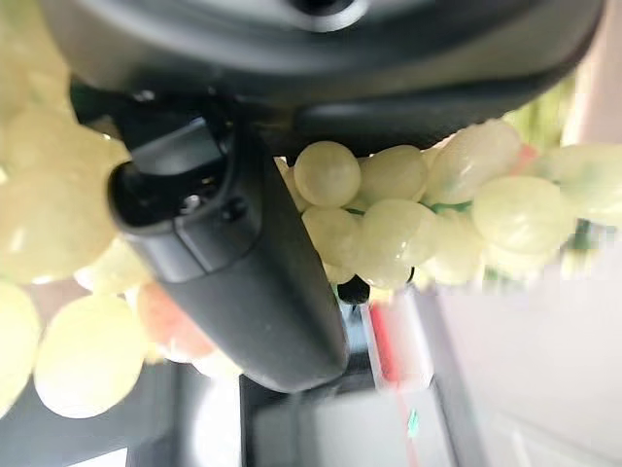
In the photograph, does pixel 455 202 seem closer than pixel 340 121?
No

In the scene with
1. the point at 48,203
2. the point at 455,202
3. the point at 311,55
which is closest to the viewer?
the point at 311,55

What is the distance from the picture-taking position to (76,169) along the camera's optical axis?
75 mm

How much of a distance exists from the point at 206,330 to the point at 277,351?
2.0 cm

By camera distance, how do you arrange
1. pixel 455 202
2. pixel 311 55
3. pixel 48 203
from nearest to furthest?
pixel 311 55
pixel 48 203
pixel 455 202

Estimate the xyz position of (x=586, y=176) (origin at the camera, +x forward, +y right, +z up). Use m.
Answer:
(0.086, 0.082, 0.019)

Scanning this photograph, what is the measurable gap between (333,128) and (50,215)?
7.2 cm

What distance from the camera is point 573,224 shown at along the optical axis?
90 millimetres

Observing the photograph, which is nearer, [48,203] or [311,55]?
[311,55]

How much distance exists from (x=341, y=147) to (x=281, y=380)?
0.072 metres

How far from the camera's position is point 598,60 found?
15.2cm

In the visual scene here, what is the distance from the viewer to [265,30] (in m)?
0.041

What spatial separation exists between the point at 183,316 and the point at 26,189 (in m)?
0.049

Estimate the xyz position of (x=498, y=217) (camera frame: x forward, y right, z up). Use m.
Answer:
(0.092, 0.060, 0.008)

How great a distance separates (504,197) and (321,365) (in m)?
0.077

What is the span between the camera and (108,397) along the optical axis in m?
0.090

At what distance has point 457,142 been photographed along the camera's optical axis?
0.299 feet

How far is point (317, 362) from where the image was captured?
0.088 m

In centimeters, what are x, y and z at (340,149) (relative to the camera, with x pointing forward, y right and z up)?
(8.7, 1.0, 2.7)

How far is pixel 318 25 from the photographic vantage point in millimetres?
42

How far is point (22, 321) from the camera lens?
84 mm

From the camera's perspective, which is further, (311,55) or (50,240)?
(50,240)

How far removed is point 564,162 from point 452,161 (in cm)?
3.4
